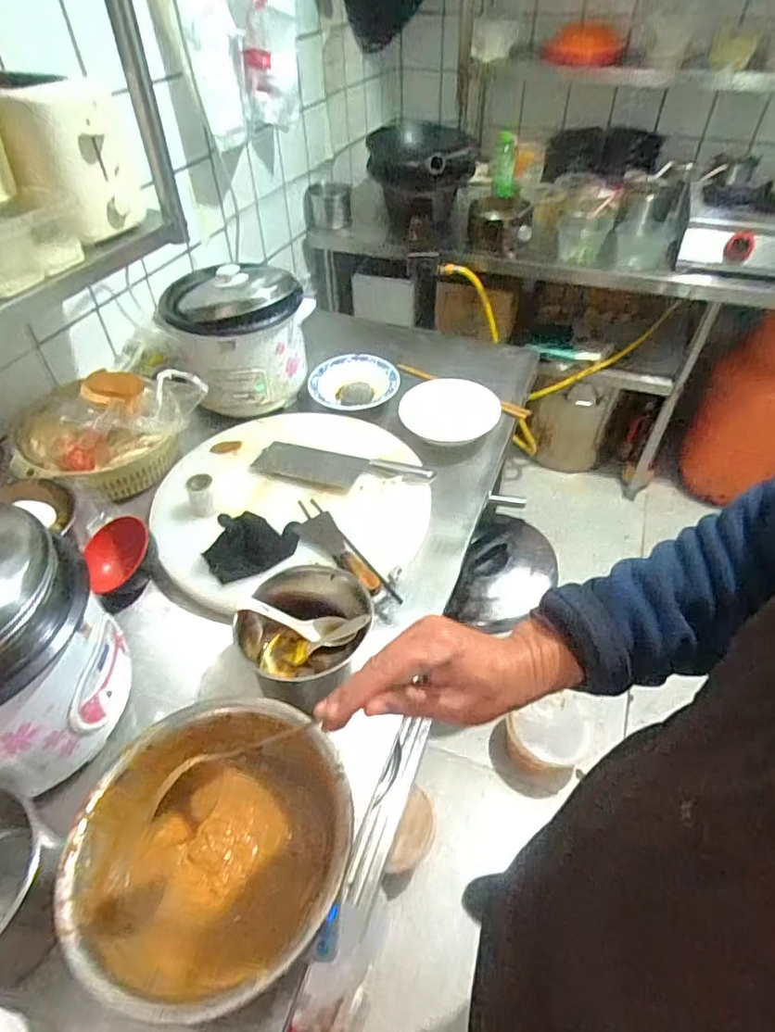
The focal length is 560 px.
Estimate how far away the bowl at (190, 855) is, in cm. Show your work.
Edges: (203, 702), (203, 1023)
Real size ≈ 28.3 cm
Size in pixels = 1023 - 702 = 321 px
Distance = focal length × real size / size in pixels = 560 × 28.3 / 321 = 49.4 cm
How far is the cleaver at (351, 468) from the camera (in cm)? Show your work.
Edges: (260, 453), (431, 480)
Real size ≈ 27.7 cm
Size in pixels = √((431 - 260)² + (480 - 453)²) = 173 px
Distance = focal length × real size / size in pixels = 560 × 27.7 / 173 = 89.7 cm
